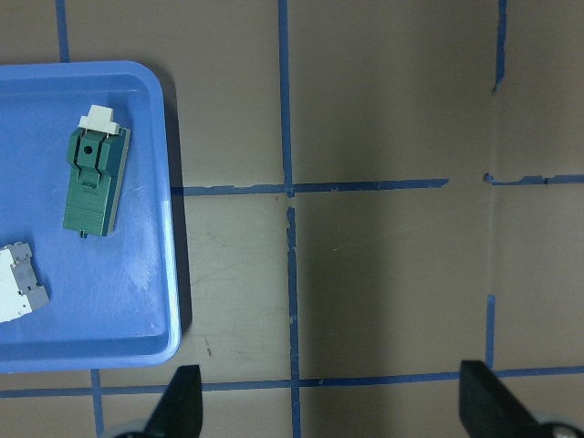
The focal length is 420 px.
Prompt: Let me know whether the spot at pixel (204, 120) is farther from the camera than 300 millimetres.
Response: yes

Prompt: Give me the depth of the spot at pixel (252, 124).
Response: The distance from the camera to the spot at pixel (252, 124) is 477 millimetres.

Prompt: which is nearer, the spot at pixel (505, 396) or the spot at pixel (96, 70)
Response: Between the spot at pixel (96, 70) and the spot at pixel (505, 396), the nearer to the camera turns out to be the spot at pixel (505, 396).

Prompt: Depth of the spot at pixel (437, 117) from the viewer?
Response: Seen from the camera, the spot at pixel (437, 117) lies at a depth of 483 millimetres.

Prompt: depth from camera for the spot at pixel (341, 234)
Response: The camera sees the spot at pixel (341, 234) at a depth of 496 millimetres.

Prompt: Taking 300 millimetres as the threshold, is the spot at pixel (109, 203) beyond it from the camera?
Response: yes

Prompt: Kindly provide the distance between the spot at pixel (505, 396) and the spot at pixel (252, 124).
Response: The Euclidean distance from the spot at pixel (505, 396) to the spot at pixel (252, 124) measures 406 millimetres.

